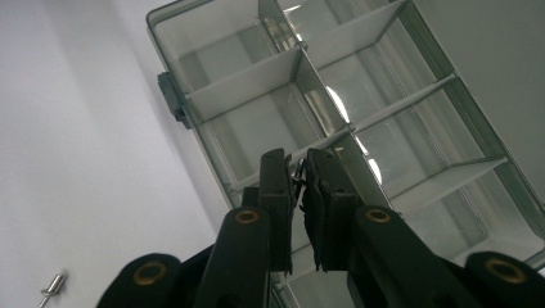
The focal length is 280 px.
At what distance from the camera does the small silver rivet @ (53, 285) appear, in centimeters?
Roughly 15.3 cm
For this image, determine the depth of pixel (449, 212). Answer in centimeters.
Roughly 17.3 cm
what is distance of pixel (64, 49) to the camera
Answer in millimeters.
Roughly 178 mm
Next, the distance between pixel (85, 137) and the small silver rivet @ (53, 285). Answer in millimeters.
Roughly 85 mm
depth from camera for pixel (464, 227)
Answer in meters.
Roughly 0.172 m
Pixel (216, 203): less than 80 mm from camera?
No
